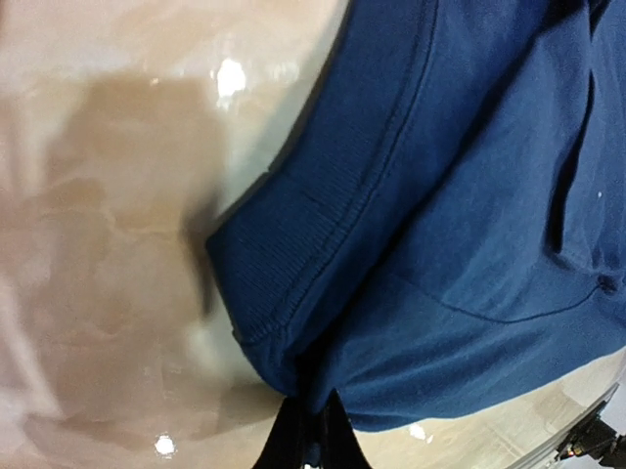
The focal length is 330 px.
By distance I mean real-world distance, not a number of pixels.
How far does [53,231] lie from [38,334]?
2.9 cm

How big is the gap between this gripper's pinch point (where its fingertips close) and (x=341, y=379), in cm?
1.2

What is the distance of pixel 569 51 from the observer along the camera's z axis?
3.55 inches

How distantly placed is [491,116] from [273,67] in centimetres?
6.7

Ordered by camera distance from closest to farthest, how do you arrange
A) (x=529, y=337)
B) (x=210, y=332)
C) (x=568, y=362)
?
(x=210, y=332), (x=529, y=337), (x=568, y=362)

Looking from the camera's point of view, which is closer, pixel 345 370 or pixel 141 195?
pixel 141 195

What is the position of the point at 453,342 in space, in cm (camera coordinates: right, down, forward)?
(5.3, 4.2, 11.1)

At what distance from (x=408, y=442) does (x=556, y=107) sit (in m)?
0.157

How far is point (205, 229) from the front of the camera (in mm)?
71

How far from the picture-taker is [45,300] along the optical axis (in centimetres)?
6.1

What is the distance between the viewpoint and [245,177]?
7.1 centimetres

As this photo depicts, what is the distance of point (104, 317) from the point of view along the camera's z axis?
67 mm

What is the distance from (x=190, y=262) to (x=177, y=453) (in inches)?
2.75

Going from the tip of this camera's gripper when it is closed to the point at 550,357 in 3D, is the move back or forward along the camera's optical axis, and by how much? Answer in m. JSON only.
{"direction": "forward", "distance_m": 0.069}

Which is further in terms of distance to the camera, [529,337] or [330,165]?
[529,337]

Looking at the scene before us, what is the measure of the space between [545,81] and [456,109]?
46 mm

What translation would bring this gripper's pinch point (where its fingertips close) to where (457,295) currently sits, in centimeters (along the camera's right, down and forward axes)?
(4.9, -3.0, 1.0)

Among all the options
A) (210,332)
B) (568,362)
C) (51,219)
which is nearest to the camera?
(51,219)

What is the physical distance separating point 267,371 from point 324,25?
8.9 centimetres

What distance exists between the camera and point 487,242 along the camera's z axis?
0.100m

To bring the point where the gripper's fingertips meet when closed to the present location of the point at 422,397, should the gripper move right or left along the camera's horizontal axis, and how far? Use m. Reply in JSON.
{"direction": "right", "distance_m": 0.044}

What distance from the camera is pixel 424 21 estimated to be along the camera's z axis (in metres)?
0.073

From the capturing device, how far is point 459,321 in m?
0.109

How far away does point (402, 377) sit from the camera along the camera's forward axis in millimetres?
108

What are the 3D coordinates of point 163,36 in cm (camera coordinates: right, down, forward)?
(-3.0, -4.0, 5.6)

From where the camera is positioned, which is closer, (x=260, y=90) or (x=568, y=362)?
(x=260, y=90)

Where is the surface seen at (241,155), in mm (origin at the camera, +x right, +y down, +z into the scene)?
(-15, -16, 70)
